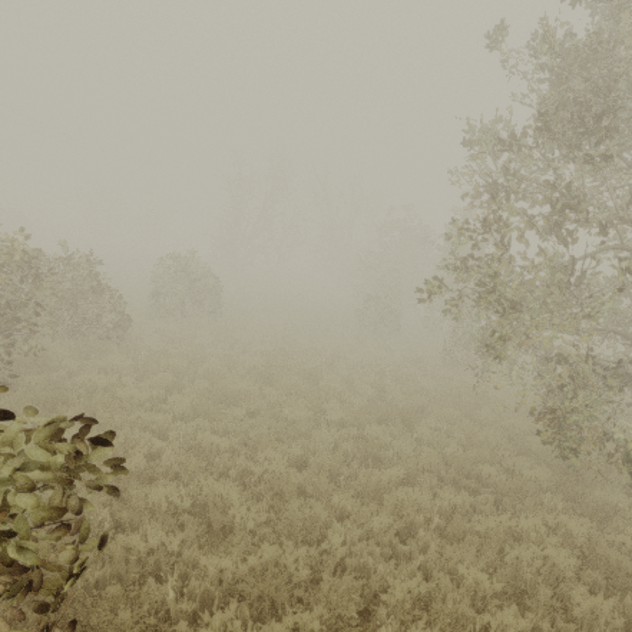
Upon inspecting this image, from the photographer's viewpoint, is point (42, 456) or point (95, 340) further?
point (95, 340)

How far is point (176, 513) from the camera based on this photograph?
6821mm

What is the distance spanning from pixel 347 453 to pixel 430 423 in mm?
2816

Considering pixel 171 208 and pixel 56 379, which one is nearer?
pixel 56 379

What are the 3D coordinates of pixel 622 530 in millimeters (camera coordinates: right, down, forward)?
(4946, 3471, 6871)

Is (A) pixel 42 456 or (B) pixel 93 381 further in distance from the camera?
(B) pixel 93 381

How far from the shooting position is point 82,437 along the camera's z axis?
10.6ft

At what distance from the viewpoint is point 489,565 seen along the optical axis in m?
5.91

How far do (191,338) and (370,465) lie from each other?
8741 mm

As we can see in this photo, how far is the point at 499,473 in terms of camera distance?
8775 millimetres

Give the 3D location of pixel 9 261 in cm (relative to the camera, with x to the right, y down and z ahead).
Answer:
(-617, -111, 1018)

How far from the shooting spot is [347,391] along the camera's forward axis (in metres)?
12.1

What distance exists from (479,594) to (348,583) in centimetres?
155

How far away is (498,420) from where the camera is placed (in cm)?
1155

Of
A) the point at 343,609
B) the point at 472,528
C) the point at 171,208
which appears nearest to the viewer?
the point at 343,609

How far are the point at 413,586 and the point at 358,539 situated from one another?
4.36ft

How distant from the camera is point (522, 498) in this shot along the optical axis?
6.94 metres

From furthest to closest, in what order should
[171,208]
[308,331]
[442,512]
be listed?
[171,208]
[308,331]
[442,512]

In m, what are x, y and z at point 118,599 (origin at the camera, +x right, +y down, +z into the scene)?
(-1.82, 2.66, 4.58)

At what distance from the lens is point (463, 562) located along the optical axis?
5.63m

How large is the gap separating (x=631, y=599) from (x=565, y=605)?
1.07m
